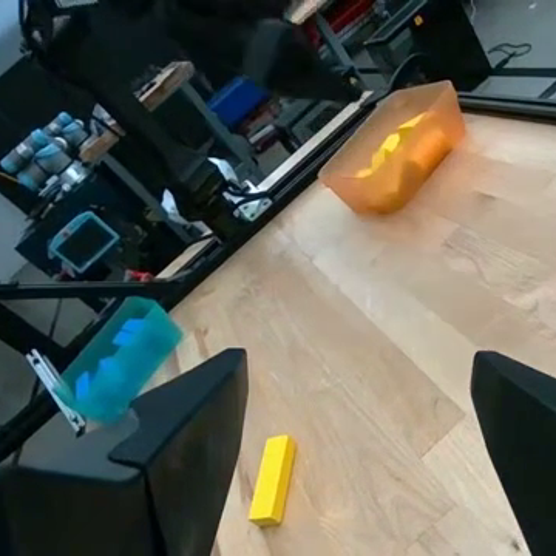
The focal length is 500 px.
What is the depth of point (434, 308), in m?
0.474
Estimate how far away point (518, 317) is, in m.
0.408
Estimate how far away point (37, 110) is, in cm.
426.5
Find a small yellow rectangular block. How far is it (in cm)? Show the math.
Location: (266, 511)
Edges: (263, 526), (282, 435)
Span in pixels = sqrt((282 - 263)**2 + (526 - 435)**2) = 93 px
Physical span ~ 7.8 cm
Depth = focal length * physical span / span in pixels = 500 * 7.8 / 93 = 41.9 cm
